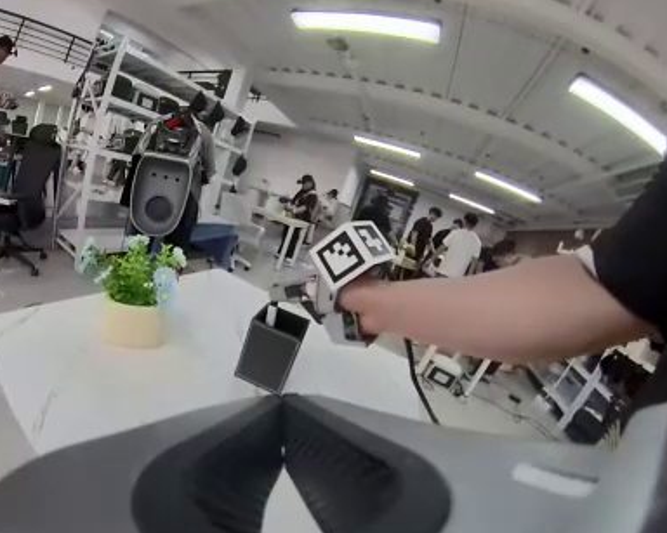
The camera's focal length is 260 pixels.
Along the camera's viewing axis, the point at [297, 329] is 47.5 centimeters out.
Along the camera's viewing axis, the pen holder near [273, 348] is 39.2 centimeters out.
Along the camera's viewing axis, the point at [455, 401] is 209.2 centimeters out.
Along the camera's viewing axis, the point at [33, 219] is 107.6 centimeters out.
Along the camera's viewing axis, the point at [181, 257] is 39.9 centimeters out.
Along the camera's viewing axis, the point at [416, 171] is 509.4 centimeters out.
